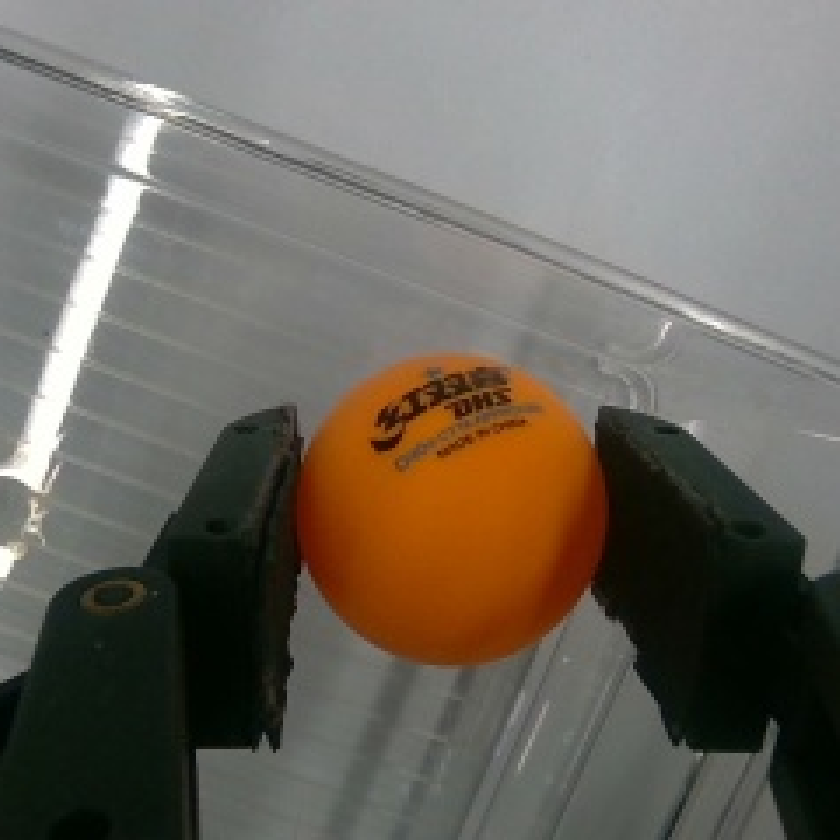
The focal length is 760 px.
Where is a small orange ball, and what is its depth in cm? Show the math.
Position in the image: (449, 477)
Opposite edges: (343, 401), (561, 619)
Span in pixels = √((561 − 343)² + (619 − 401)²) = 308 px
Physical span ≈ 3.4 cm
Distance = focal length × physical span / span in pixels = 760 × 3.4 / 308 = 8.4 cm
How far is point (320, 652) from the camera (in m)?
0.178
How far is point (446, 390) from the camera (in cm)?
8.2
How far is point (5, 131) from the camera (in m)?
0.161
